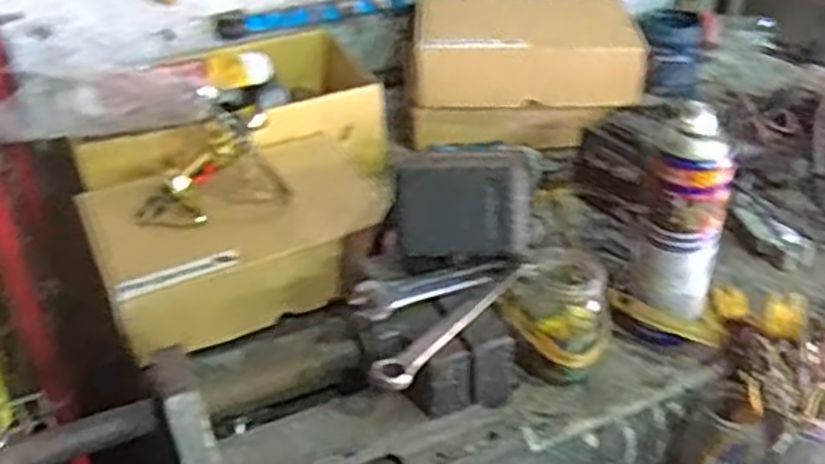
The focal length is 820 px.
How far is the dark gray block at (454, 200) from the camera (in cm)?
70.7
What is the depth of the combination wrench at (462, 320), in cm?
63.3
